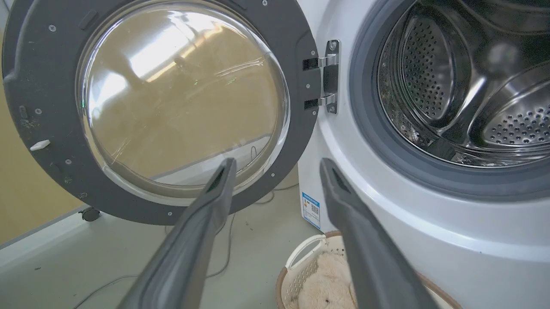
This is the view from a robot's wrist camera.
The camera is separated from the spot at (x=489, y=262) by 29.4 centimeters.
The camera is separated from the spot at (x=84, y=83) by 25.8 centimeters.
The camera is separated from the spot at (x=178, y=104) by 30.6 centimeters.
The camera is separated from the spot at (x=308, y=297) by 38.2 centimeters.
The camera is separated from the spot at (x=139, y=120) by 29.8 centimeters.
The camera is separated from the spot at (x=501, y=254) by 28.0 centimeters.
